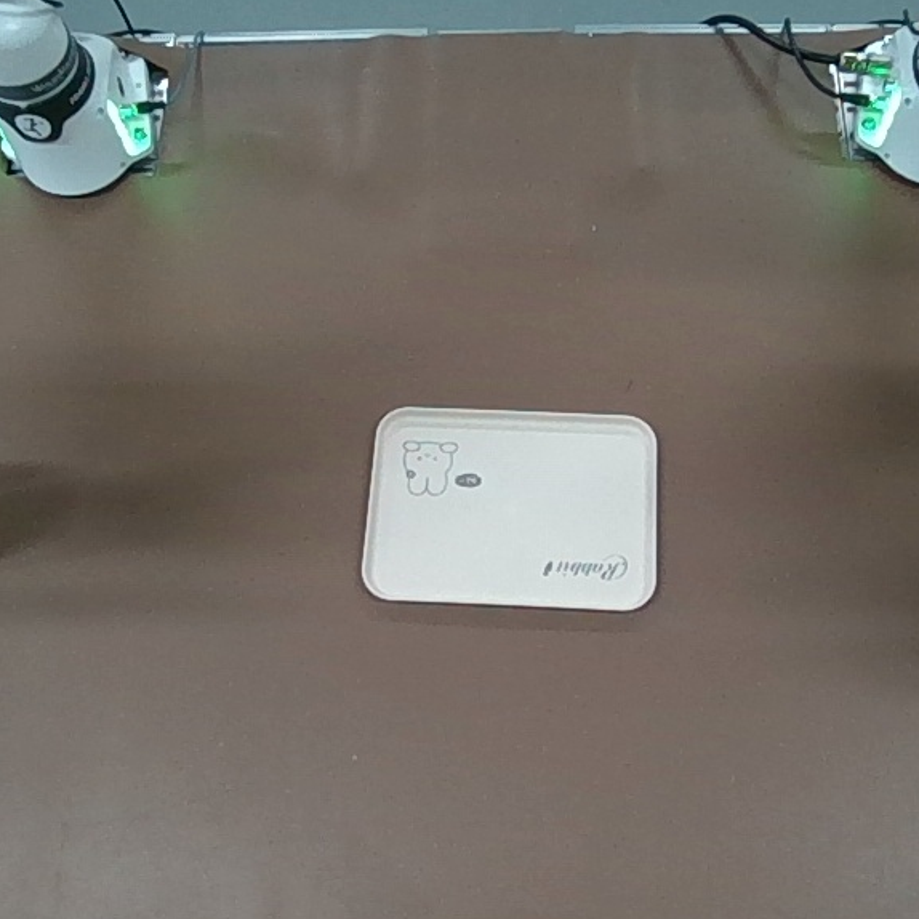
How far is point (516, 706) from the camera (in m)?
1.057
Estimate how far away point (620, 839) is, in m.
1.011
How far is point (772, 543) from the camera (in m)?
1.111
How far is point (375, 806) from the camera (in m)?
1.028
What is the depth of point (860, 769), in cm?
102.7
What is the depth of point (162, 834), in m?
1.023
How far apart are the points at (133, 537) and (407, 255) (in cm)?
44.8
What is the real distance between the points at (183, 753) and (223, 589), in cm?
17.1
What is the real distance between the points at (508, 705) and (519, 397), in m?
0.345
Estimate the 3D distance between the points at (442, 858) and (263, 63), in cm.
99.9
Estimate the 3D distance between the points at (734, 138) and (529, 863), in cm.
88.5
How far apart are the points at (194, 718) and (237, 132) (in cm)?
72.5
